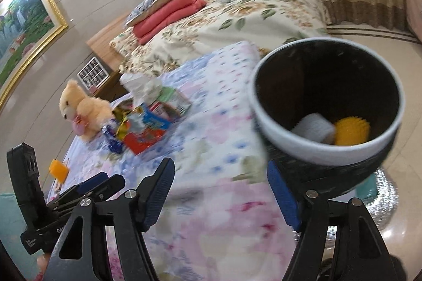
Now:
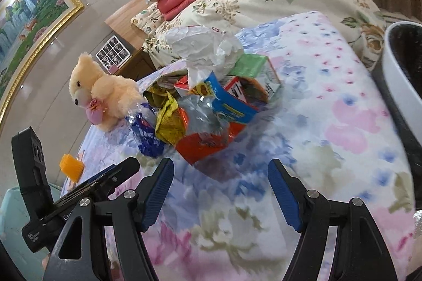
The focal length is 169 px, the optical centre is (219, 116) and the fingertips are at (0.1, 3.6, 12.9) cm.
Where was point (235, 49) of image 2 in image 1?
[154, 86]
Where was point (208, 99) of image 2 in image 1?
[142, 115]
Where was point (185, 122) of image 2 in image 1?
[129, 127]
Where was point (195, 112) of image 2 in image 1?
[136, 123]
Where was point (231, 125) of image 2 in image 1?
[157, 130]
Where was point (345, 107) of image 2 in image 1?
[220, 116]
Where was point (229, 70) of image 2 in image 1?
[156, 98]
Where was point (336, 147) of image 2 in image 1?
[208, 140]
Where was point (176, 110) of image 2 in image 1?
[125, 122]
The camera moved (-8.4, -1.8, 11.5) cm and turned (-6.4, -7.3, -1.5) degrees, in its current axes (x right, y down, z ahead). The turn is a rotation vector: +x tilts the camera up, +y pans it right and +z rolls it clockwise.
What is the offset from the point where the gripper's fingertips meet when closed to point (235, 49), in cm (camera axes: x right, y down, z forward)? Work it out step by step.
Same point in image 1: (154, 86)
Lens distortion: too large to triangulate
Estimated depth ≈ 14.8 cm
Right of the camera ≈ 1.4 cm
Down from the camera ≈ -6.3 cm
From the fingertips = (right, down, depth) - fingertips = (1.4, -6.3, 14.8) - (0.1, 3.6, 12.9) = (1.3, -9.9, 1.9) cm
Between the fingers? no
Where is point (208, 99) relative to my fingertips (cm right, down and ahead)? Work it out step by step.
Same point in image 1: (142, 115)
Lens distortion: too large to triangulate
Estimated depth ≈ 15.1 cm
Right of the camera = (x - centre x) × depth / focal length = (208 - 219) × 15.1 / 169 = -1.0 cm
Down from the camera = (y - centre y) × depth / focal length = (99 - 116) × 15.1 / 169 = -1.5 cm
From the fingertips = (right, down, depth) - fingertips = (-1.0, -1.5, 15.1) - (0.1, 3.6, 12.9) = (-1.1, -5.1, 2.2) cm
Between the fingers? no
